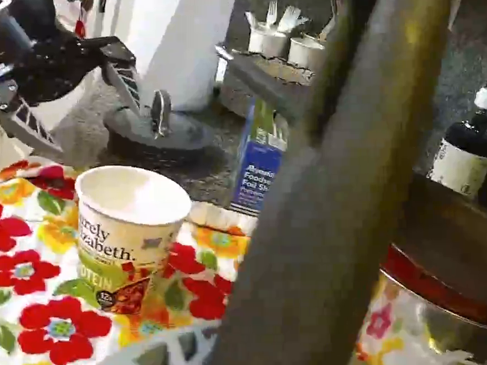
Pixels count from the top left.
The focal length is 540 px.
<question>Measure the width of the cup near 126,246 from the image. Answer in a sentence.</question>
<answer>It's about 2.8 inches across.</answer>
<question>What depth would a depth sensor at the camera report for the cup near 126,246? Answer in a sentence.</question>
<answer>It's about 15.6 inches away.</answer>
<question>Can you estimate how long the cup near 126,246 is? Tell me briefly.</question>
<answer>Estimated 4.1 inches.</answer>
